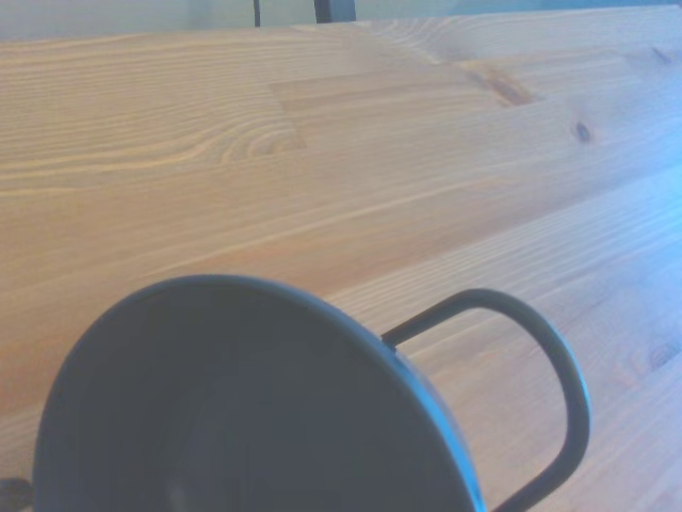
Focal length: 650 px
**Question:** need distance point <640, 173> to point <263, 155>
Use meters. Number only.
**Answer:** 0.279

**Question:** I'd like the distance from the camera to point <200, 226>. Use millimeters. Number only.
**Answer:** 291

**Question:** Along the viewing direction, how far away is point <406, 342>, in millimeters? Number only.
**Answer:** 301

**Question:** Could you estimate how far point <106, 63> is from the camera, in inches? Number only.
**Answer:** 12.6

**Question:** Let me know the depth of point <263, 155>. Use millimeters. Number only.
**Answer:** 329

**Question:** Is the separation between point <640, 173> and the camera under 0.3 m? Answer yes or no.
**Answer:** no

